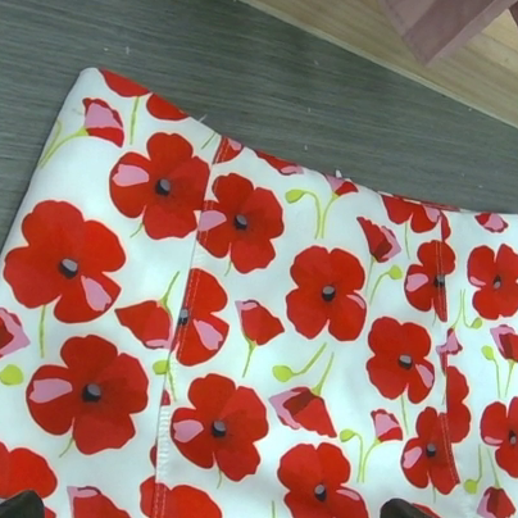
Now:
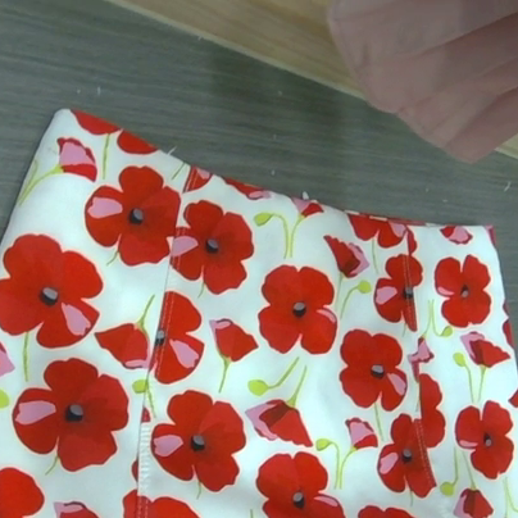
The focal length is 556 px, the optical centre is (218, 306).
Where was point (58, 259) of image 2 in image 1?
[79, 229]
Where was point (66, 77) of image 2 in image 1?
[93, 33]
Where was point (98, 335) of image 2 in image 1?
[118, 311]
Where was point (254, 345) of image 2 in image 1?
[280, 329]
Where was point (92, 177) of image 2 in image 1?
[119, 142]
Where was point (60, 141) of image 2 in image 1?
[86, 102]
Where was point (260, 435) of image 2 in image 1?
[284, 423]
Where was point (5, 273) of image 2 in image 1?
[23, 241]
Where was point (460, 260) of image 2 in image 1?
[494, 250]
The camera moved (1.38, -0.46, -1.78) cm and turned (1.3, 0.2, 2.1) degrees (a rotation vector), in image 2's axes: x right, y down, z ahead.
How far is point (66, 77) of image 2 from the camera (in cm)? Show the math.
In image 1: (93, 33)
Lens distortion: small
Corrected for the turn = (93, 33) rotated by (-1.3, -0.2, -2.1) degrees = (83, 53)
Parallax in y = 53 - 77 = -24 px
Pixels from centre = 53 - 306 = -253 px
Depth = (focal length · move down - pixels from centre · move ahead) / parallax = (556 · (-0.46) - (-253) · (-1.78)) / (-24) = (-255.76 - 450.34) / (-24) = -706.1 / (-24) = 29.4 cm
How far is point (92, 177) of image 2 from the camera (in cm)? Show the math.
In image 1: (119, 142)
Lens distortion: small
Corrected for the turn = (119, 142) rotated by (-1.3, -0.2, -2.1) degrees = (112, 159)
Parallax in x = 112 - 92 = 20 px
Pixels from centre = 112 - 218 = -106 px
Depth = (focal length · move right - pixels from centre · move ahead) / parallax = (556 · 1.38 - (-106) · (-1.78)) / 20 = (767.28 - 188.68) / 20 = 578.6 / 20 = 28.9 cm
